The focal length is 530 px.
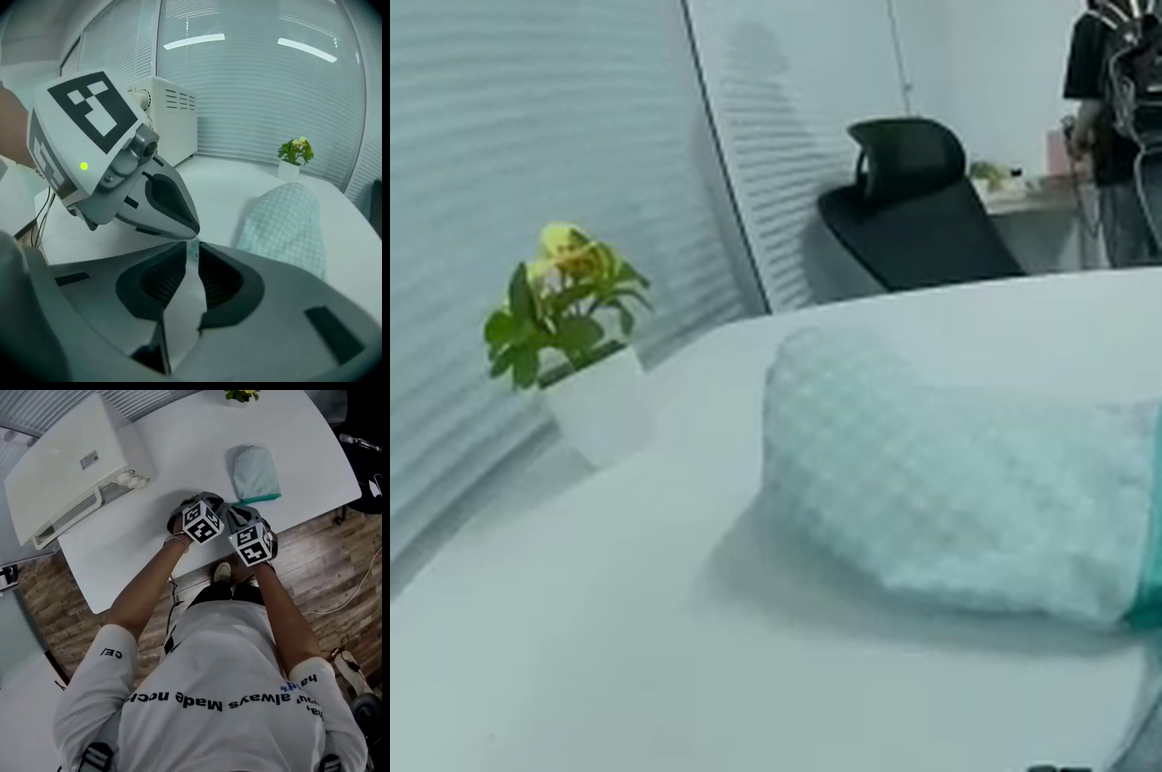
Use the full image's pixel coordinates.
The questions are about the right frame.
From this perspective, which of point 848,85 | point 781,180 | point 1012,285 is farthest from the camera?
point 848,85

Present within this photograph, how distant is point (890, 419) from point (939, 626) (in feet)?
0.265

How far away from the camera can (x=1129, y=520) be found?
0.144 meters

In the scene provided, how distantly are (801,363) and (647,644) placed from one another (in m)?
0.127

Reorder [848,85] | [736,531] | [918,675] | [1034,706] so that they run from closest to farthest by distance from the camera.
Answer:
[1034,706], [918,675], [736,531], [848,85]

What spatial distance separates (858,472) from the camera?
193mm

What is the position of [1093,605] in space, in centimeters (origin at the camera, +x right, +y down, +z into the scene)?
(8.9, 6.4, 12.7)

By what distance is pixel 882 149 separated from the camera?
1.050 metres

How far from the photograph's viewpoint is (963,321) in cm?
45.6

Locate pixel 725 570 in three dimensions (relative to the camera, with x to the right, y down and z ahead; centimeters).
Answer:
(-2.6, 7.8, 23.7)

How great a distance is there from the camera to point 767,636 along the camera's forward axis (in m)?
0.190

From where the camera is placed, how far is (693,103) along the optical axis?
0.776m

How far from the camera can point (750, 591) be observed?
0.713 ft

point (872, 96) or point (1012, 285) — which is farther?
point (872, 96)

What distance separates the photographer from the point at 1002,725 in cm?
11.7

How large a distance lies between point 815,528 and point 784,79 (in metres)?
1.000

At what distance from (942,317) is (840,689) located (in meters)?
0.389

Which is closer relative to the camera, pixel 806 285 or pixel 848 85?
pixel 806 285

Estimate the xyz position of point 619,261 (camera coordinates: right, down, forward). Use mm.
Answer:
(-115, -90, 425)

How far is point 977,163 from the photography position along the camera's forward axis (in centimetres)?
246.8

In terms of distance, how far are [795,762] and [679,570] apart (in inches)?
4.92

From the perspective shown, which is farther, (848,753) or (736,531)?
(736,531)
